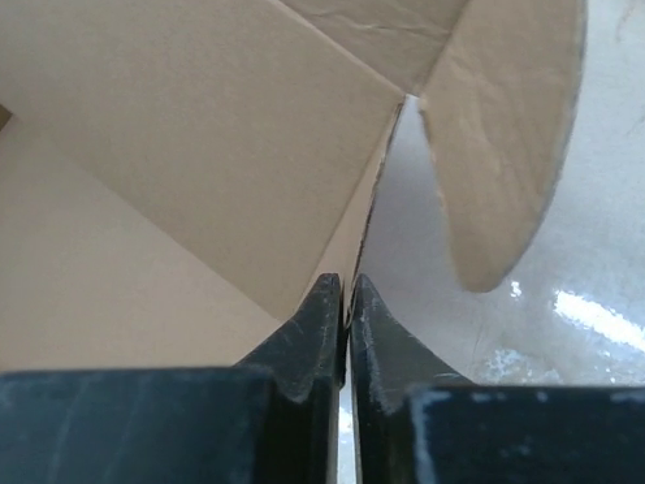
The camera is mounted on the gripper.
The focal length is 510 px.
**Question:** So how far away from us is the spot at pixel <555, 302> in this picture? No need to be exact.
**Answer:** 277 mm.

**Question:** So how far away from us is the spot at pixel <173, 342> in this picture? No need to be exact.
**Answer:** 323 mm.

**Question:** So how far away from us is the spot at pixel <644, 116> in this picture? No need to be exact.
**Answer:** 274 mm.

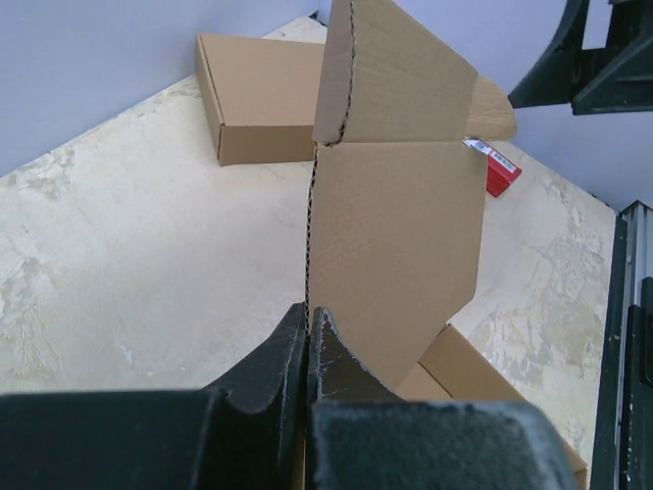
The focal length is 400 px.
**Question:** So how far away from us is the spot at pixel <635, 205> in this picture? No need to be exact.
**Answer:** 751 mm.

**Question:** So how far away from us is the spot at pixel <130, 270> in this picture? No need to be exact.
**Answer:** 402 mm.

**Question:** So how far away from us is the spot at pixel <47, 172> in this picture? No need to be exact.
**Answer:** 434 mm.

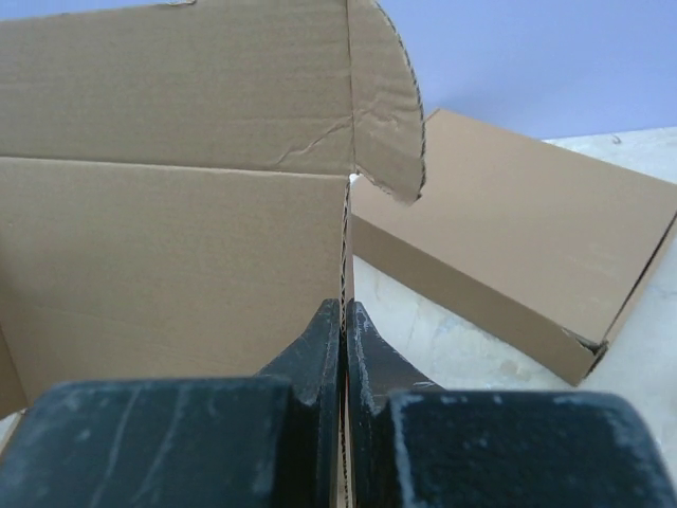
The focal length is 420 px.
**Question:** So how far away from us is the spot at pixel <471, 293> in this picture? No need to be exact.
**Answer:** 346 mm.

**Question:** So how far away from us is the spot at pixel <417, 155> in this picture? No need to be exact.
**Answer:** 122 mm.

**Question:** So how far away from us is the spot at pixel <66, 131> in this picture? No need to be exact.
**Answer:** 163 mm.

